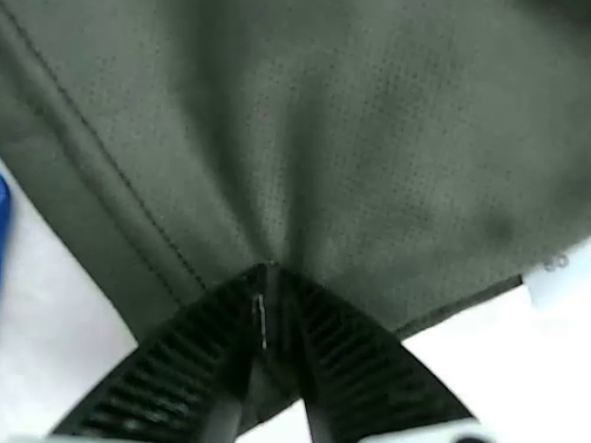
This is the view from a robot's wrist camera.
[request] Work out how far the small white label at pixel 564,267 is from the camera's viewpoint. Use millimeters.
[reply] Roughly 120 millimeters.
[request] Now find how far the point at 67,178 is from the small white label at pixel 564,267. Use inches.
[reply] I'd say 4.5 inches.
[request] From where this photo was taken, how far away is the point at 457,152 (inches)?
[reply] Its depth is about 4.5 inches.
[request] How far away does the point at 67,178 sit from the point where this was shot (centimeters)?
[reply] The point at 67,178 sits about 11.9 centimeters away.
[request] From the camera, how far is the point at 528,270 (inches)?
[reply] About 4.7 inches from the camera.
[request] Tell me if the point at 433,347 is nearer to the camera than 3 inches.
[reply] no
